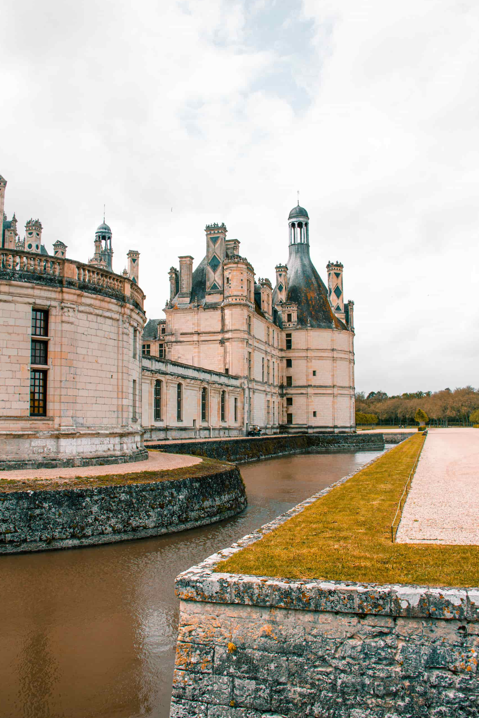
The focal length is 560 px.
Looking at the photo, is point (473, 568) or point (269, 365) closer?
point (473, 568)

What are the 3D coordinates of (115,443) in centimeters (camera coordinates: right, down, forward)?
(-410, 281, 1844)

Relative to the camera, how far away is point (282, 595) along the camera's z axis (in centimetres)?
558

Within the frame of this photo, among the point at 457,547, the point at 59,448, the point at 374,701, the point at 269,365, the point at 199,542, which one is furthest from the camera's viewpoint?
the point at 269,365

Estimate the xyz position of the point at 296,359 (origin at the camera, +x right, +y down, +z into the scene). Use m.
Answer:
(6.50, 0.04, 64.18)

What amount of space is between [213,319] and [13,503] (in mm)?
38990

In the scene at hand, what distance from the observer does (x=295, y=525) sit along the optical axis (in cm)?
949

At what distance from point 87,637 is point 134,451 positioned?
38.3 feet

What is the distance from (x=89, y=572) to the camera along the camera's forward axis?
10993mm

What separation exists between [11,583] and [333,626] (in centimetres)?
724

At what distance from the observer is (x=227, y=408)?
45.5m

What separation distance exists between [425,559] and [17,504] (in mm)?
8944

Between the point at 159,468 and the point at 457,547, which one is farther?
the point at 159,468

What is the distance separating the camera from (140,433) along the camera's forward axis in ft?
68.1

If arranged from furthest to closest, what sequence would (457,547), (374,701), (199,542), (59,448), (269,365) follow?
1. (269,365)
2. (59,448)
3. (199,542)
4. (457,547)
5. (374,701)

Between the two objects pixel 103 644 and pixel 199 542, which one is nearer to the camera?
pixel 103 644

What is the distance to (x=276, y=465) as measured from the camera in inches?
1365

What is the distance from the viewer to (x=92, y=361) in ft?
58.6

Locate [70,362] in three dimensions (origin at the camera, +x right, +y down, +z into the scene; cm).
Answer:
(-517, 10, 1705)

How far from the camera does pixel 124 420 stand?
18978mm

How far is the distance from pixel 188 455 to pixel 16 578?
44.2 ft

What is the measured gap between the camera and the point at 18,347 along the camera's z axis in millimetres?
16217

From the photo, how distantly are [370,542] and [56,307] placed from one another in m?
12.5
